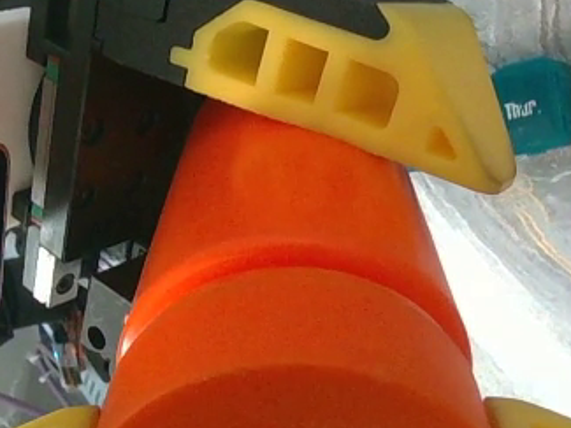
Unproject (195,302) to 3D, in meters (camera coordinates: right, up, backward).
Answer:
(-0.011, -0.011, -0.085)

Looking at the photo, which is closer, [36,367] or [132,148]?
[132,148]

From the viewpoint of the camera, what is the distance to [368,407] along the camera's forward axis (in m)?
0.074

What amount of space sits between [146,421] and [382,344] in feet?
0.088

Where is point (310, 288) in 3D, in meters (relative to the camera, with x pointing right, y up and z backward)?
(0.003, -0.009, -0.084)

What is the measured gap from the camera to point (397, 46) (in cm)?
11.6

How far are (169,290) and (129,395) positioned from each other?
0.83 inches

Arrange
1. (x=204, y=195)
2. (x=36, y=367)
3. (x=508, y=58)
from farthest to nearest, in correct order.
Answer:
(x=36, y=367) > (x=508, y=58) > (x=204, y=195)

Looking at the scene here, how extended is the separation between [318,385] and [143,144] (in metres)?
0.103

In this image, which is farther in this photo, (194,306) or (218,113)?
(218,113)

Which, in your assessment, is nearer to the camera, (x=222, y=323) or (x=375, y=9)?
(x=222, y=323)

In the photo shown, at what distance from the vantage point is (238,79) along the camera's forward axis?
12.5 centimetres

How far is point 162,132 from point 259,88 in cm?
4.9

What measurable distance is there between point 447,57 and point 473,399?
0.211 feet

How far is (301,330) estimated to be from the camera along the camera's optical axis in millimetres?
76

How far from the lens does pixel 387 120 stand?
0.124m

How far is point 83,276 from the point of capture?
0.174m

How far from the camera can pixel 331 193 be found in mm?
106

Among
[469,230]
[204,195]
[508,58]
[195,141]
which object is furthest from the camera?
[469,230]

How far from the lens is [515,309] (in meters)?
0.331

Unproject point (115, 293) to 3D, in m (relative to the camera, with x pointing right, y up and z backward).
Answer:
(-0.038, -0.018, -0.154)

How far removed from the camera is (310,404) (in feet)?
0.241

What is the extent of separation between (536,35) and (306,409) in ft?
0.919
